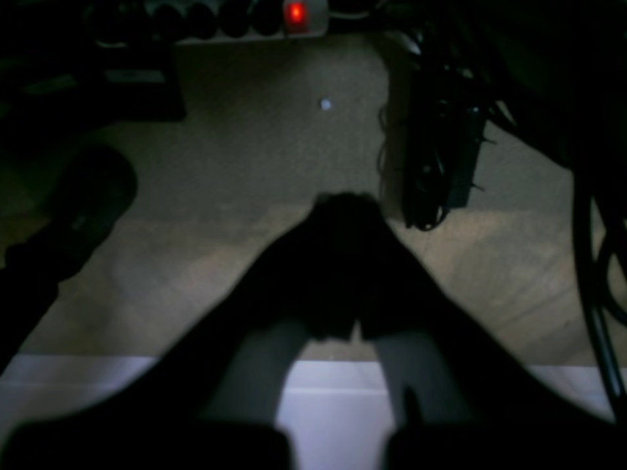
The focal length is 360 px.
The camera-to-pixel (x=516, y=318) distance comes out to 95cm.
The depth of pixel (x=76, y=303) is 108cm.
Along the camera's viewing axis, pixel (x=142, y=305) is 105cm out.
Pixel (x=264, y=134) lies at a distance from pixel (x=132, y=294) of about 64cm.
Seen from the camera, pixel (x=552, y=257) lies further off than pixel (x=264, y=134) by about 13cm.
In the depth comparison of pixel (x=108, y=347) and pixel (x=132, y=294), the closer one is pixel (x=132, y=294).
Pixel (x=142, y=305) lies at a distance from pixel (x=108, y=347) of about 30cm.
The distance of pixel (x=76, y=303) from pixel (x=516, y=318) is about 126cm.
